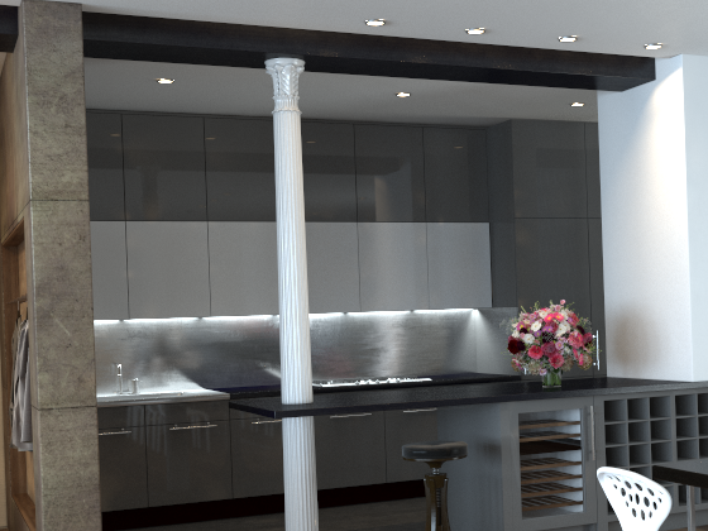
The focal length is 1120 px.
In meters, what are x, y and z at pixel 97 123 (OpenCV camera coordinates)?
(-1.84, -1.02, 8.37)

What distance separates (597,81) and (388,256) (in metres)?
2.52

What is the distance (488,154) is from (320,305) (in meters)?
1.96

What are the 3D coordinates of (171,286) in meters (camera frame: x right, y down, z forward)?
(-1.35, 0.16, 8.48)

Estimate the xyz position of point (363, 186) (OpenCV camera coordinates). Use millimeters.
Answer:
(81, -629, 9048)

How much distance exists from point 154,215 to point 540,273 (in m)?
3.08

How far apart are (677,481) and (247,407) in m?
2.74

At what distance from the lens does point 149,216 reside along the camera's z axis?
8456mm

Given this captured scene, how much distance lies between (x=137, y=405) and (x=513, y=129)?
3667 millimetres

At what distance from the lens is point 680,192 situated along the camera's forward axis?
697 cm

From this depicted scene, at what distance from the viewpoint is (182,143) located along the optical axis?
8.57 meters

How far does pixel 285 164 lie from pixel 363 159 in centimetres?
265

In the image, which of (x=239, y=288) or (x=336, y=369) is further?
(x=336, y=369)

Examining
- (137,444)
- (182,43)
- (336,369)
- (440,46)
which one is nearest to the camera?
(182,43)

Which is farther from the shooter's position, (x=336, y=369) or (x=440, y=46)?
(x=336, y=369)

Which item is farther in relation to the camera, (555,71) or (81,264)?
(555,71)

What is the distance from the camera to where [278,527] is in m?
7.67

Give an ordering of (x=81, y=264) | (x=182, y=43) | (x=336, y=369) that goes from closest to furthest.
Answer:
(x=81, y=264) < (x=182, y=43) < (x=336, y=369)

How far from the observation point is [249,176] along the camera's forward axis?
28.7 ft

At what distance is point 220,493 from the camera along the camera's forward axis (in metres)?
8.09

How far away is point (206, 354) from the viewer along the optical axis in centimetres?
891

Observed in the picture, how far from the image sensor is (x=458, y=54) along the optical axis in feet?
22.1

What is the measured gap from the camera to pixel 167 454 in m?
7.97
